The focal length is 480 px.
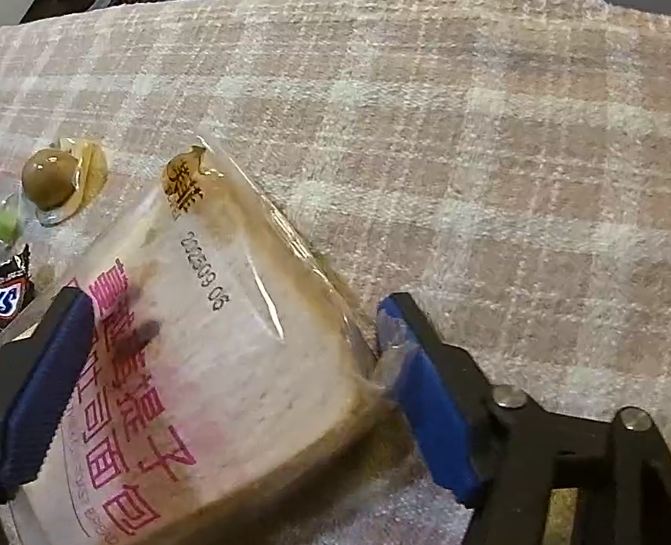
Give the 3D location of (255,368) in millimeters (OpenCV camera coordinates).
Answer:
(-17, 21, 103)

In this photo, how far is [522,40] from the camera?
13.8 centimetres

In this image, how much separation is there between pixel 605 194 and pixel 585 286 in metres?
0.03

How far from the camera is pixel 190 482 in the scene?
96mm

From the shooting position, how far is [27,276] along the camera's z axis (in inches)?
6.39

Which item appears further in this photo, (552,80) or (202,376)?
(552,80)

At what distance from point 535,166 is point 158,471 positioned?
0.407 ft

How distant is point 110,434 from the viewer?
10.4 cm

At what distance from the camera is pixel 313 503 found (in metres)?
0.12

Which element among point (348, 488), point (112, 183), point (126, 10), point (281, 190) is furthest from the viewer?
point (126, 10)

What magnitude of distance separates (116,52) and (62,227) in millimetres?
94

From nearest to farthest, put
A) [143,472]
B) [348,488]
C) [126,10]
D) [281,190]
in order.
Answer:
1. [143,472]
2. [348,488]
3. [281,190]
4. [126,10]

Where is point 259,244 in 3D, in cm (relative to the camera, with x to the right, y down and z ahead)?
(-1.8, -0.7, 11.2)

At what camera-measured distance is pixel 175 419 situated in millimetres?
102

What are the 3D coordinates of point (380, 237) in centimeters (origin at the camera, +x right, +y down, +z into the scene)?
(1.3, -0.9, 13.7)

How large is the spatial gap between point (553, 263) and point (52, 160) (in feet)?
0.61

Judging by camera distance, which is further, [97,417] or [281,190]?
[281,190]

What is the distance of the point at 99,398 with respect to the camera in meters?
0.11

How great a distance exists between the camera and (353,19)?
161 mm

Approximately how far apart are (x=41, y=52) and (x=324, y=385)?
0.26m

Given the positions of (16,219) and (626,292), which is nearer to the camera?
(626,292)

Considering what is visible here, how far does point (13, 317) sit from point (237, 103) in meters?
0.12

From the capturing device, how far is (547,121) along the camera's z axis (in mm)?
130
